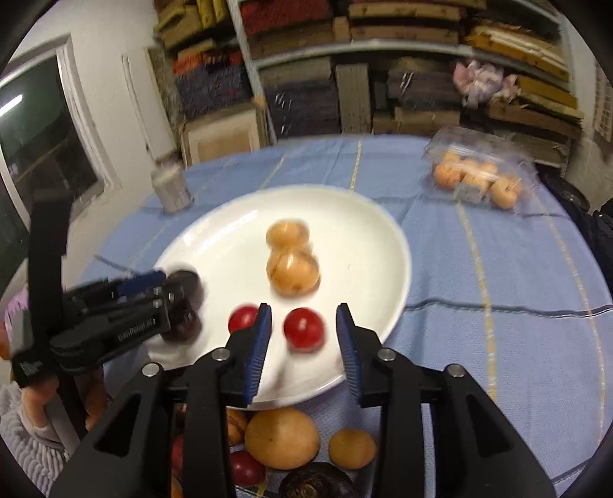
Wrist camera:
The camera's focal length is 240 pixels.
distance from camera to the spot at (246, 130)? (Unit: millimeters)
I'd estimate 1151 millimeters.

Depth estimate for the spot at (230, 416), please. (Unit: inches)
The depth is 4.6 inches.

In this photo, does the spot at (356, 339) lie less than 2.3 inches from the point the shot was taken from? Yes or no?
No

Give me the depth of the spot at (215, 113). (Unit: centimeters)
About 118.9 centimeters.

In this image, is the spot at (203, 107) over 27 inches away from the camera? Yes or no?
Yes

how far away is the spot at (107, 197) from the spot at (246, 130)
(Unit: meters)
0.891 meters or so.

